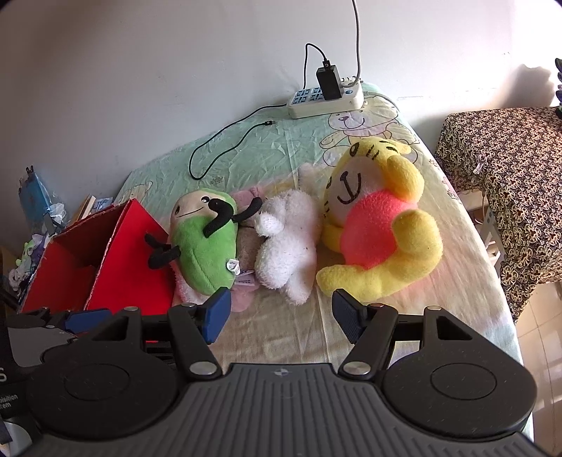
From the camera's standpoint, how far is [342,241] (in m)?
0.264

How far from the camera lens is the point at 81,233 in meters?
0.361

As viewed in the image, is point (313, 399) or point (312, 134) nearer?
point (313, 399)

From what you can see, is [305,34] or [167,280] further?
[305,34]

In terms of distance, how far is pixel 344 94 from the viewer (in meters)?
0.477

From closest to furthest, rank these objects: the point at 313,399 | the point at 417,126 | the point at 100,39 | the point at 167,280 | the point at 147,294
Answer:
the point at 313,399 → the point at 147,294 → the point at 167,280 → the point at 100,39 → the point at 417,126

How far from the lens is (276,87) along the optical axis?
1.945ft

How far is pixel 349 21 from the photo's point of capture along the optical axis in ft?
1.494

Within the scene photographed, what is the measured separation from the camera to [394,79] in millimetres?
558

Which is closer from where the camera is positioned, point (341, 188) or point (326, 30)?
point (341, 188)

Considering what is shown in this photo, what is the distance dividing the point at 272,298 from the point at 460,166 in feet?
2.064

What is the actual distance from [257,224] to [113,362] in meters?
0.197

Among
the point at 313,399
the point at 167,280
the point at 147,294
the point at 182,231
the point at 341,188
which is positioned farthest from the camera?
the point at 167,280

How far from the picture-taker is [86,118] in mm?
582

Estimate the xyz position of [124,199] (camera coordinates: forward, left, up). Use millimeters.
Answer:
(629, 440, 80)

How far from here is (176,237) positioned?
22.6 cm

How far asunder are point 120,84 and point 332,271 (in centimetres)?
71.2

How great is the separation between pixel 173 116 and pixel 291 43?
365mm

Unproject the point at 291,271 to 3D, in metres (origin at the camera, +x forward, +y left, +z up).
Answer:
(0.239, -0.008, -0.040)

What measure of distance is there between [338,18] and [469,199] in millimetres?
829

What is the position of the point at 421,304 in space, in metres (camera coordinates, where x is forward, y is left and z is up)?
(0.225, -0.137, -0.076)

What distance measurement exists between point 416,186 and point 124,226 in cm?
32.6

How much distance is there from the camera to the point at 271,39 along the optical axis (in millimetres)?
495
